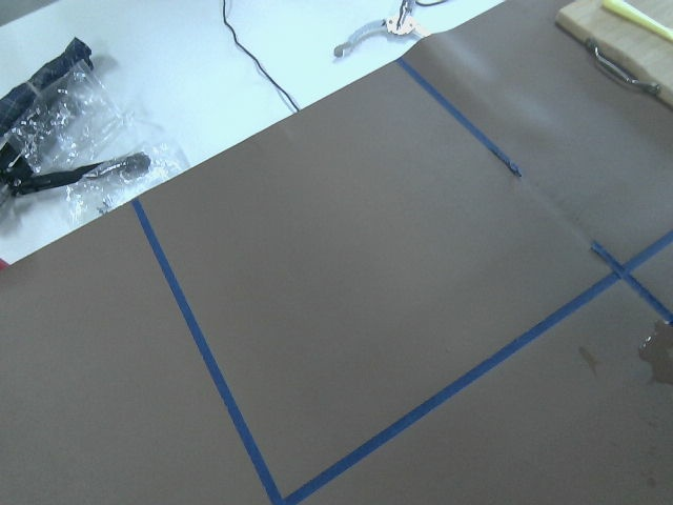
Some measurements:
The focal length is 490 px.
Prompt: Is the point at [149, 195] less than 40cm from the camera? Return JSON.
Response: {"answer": false}

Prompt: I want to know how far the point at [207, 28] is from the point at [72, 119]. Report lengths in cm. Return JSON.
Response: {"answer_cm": 30.5}

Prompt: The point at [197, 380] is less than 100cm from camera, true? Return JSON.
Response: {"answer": true}

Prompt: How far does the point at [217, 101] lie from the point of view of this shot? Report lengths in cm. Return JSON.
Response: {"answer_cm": 83.4}

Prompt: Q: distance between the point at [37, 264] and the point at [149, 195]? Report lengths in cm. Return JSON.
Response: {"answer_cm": 15.4}

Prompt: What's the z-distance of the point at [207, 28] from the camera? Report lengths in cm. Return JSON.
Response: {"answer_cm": 92.7}

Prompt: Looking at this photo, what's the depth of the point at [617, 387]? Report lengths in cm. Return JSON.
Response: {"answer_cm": 44.7}

